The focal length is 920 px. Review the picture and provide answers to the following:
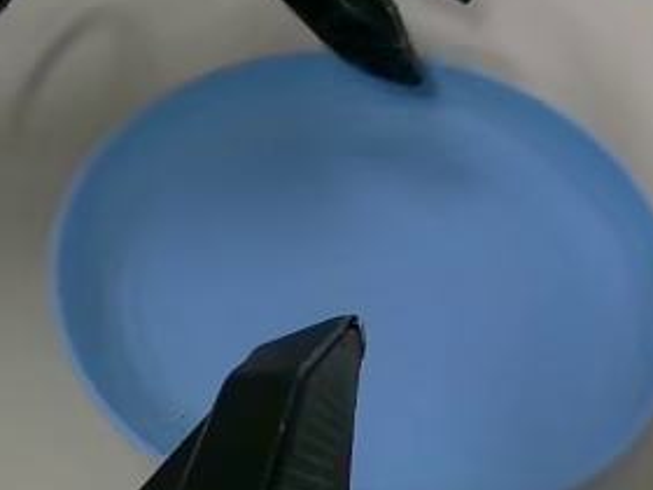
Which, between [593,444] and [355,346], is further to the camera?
[593,444]

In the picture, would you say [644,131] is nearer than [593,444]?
No

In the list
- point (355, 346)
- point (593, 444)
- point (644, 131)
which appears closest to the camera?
point (355, 346)

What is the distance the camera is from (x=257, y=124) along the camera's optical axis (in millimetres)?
323

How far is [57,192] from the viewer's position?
12.57 inches

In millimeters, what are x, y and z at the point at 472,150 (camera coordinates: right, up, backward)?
(52, 33, -325)

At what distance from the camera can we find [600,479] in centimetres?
24.9

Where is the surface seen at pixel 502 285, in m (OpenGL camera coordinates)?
(0.056, -0.013, -0.289)

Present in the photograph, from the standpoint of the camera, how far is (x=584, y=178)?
0.312 m

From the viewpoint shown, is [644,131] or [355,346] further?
[644,131]

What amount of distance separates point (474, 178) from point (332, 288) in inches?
2.63

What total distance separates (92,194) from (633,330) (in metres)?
0.170

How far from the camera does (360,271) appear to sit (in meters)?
0.296

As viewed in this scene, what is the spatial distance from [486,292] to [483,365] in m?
0.028

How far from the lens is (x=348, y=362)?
0.094m

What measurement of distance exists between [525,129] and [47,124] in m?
0.166

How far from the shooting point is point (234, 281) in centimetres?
29.3

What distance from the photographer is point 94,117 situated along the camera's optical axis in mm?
340

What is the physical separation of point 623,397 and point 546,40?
0.584 ft

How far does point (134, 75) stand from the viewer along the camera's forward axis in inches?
13.85

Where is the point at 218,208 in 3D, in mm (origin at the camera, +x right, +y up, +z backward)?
(-34, 11, -307)

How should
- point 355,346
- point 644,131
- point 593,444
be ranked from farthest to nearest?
point 644,131 → point 593,444 → point 355,346

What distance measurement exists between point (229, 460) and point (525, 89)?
0.911 ft
